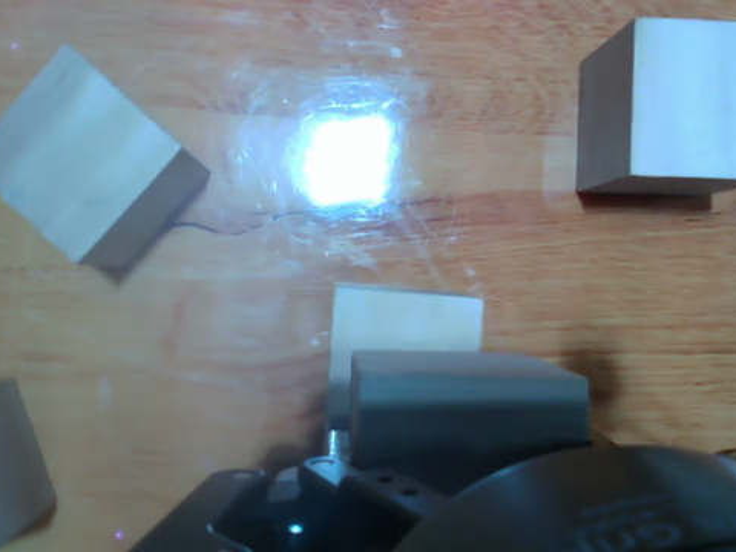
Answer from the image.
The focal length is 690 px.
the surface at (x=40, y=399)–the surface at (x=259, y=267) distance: 11.8 centimeters.
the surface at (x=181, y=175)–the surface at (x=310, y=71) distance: 8.1 centimeters.
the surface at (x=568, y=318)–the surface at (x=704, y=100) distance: 10.9 centimeters.
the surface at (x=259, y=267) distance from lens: 32.0 centimeters.
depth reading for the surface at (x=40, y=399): 31.5 centimeters.
